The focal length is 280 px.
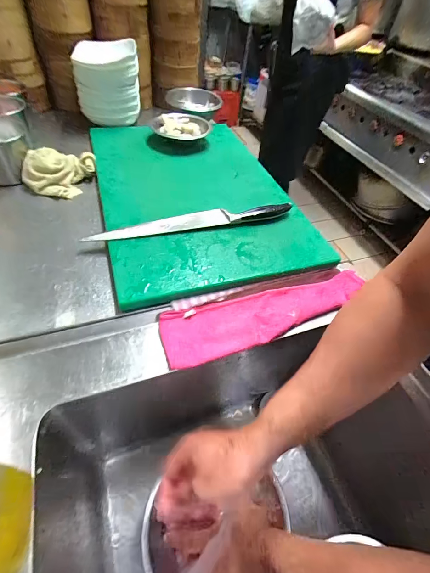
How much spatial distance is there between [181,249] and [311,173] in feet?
6.408

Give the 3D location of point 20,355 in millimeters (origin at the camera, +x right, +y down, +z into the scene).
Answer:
(-249, 89, 361)

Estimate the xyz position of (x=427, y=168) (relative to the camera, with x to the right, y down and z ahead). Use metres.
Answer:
(0.939, -0.521, 1.238)

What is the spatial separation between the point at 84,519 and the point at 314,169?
2.215 metres

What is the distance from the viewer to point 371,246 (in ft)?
6.133

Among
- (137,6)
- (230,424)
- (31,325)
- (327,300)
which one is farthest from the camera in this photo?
(137,6)

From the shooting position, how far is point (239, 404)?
631 millimetres

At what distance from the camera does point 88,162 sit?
0.601 metres

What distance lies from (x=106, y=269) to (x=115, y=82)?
537 mm

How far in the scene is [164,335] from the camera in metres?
0.399

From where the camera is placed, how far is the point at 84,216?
0.531 metres

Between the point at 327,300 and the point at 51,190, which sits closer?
the point at 327,300

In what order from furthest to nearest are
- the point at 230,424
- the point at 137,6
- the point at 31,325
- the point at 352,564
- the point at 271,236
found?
the point at 137,6, the point at 230,424, the point at 271,236, the point at 31,325, the point at 352,564

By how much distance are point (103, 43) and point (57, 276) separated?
68.6 cm

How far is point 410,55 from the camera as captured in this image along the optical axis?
159.4cm

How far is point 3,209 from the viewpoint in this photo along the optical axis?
0.530 m

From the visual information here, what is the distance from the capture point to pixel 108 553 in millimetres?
470

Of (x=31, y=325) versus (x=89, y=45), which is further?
(x=89, y=45)

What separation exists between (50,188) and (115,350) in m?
0.375

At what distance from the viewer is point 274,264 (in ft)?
1.547

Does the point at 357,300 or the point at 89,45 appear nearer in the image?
the point at 357,300

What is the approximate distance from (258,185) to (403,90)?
154.5 centimetres

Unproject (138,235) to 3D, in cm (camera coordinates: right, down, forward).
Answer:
(-13.0, -8.8, 48.0)
